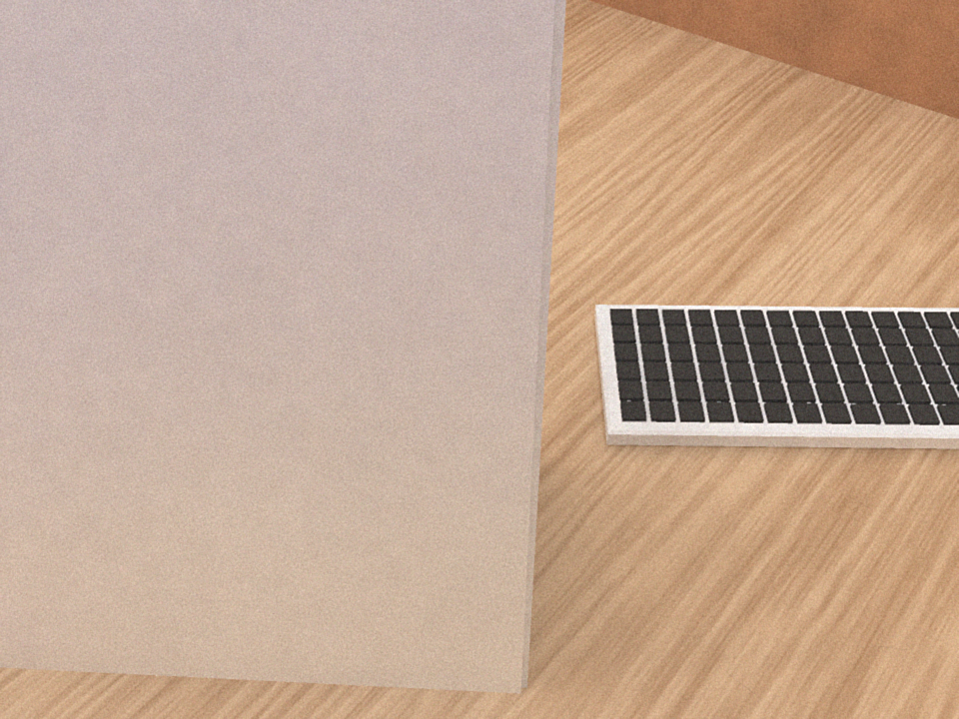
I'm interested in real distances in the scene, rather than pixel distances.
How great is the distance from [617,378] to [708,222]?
0.23 metres

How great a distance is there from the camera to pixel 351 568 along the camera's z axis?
487mm

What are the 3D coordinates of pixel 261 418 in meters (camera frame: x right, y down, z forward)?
(-0.088, 0.024, 0.420)

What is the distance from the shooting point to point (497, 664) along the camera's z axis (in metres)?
0.54

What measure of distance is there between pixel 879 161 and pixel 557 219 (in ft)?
1.00

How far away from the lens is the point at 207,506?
1.513 feet

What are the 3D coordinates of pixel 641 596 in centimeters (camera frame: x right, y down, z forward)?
(9.3, 13.7, 60.0)

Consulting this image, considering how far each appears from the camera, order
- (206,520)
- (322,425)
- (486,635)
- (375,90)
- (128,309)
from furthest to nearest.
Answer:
(486,635) > (206,520) > (322,425) > (128,309) > (375,90)

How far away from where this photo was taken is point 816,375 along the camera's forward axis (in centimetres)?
70.9

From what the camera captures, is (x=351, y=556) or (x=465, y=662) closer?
(x=351, y=556)

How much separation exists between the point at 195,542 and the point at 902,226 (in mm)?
645

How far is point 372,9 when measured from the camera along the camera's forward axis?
299 mm

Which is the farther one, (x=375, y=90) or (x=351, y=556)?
(x=351, y=556)

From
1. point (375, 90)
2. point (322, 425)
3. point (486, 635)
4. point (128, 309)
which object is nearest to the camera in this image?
point (375, 90)

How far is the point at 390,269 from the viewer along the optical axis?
364mm

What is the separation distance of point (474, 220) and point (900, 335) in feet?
1.62

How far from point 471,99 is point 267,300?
111mm

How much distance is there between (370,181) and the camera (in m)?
0.34

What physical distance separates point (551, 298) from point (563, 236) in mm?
80

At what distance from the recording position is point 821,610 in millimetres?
593

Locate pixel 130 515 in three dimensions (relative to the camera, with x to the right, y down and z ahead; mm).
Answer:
(-157, 70, 469)

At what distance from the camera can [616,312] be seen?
2.486ft

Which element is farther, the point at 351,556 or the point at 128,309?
the point at 351,556
